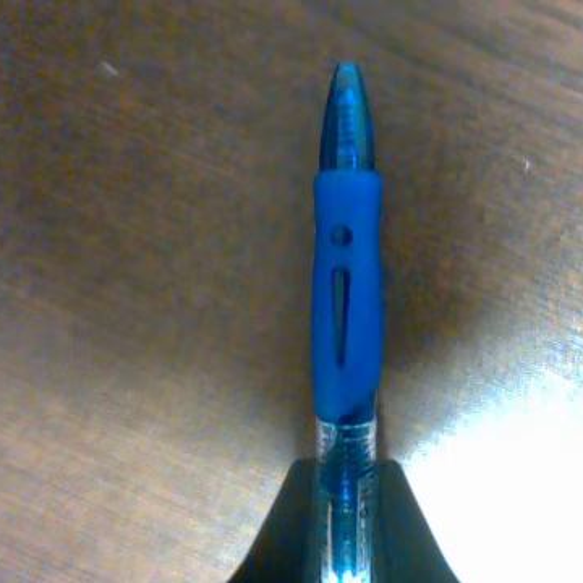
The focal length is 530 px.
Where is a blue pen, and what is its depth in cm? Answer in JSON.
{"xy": [347, 185], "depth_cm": 8.4}
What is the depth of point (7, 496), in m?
0.111
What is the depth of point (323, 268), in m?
0.087
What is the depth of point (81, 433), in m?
0.106
